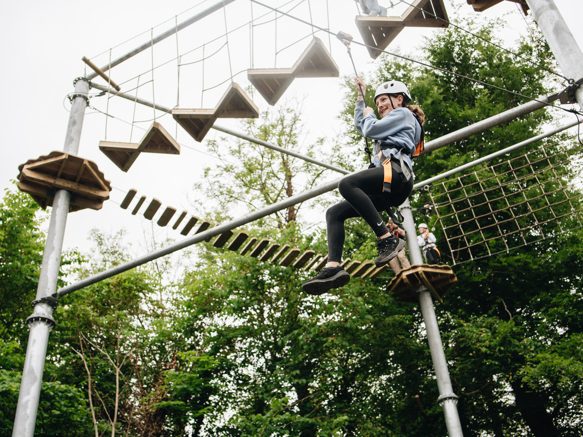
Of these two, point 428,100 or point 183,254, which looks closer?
point 428,100

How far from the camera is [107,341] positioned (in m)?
15.4

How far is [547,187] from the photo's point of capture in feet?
50.5

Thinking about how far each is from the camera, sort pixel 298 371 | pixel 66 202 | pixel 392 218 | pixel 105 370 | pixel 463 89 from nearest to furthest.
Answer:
pixel 392 218 → pixel 66 202 → pixel 298 371 → pixel 105 370 → pixel 463 89

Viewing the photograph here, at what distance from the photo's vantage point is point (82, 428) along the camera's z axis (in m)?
12.9

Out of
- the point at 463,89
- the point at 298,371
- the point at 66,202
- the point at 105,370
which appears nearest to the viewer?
the point at 66,202

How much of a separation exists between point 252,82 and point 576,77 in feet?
9.19

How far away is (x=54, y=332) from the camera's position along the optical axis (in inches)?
614

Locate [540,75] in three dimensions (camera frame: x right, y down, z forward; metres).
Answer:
(8.29, -4.75, 18.48)

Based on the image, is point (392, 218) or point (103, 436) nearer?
point (392, 218)

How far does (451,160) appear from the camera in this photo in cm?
1566

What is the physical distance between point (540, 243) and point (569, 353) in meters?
5.08

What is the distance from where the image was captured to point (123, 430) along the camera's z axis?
12554 millimetres

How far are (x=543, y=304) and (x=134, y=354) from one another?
10.8m

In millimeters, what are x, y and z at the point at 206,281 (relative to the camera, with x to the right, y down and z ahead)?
(-2517, 1847, 16307)

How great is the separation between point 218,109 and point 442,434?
11949mm

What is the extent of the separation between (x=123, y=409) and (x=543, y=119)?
15.2m

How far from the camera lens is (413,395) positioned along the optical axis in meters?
14.5

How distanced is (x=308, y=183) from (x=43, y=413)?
10919 millimetres

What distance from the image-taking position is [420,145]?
4.52 meters

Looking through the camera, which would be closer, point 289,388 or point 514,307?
point 289,388

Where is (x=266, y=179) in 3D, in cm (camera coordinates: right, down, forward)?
(-86, -135, 1942)

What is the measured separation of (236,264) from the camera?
14699 millimetres
